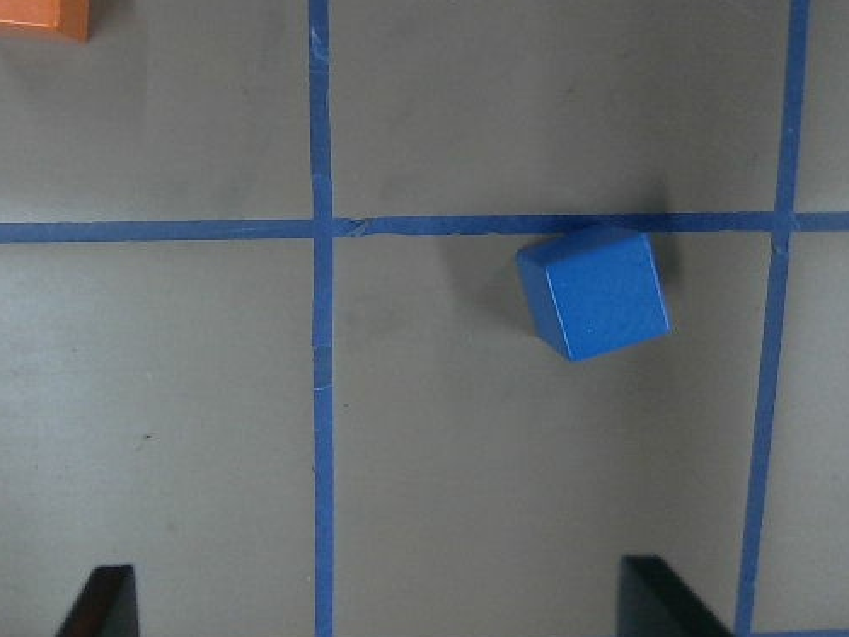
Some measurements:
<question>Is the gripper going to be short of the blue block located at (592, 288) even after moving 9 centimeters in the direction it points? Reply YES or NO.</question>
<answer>YES.</answer>
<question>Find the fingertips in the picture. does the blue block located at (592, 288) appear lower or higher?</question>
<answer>Higher.</answer>
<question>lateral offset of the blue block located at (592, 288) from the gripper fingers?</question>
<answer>Right by 11.3 centimeters.</answer>
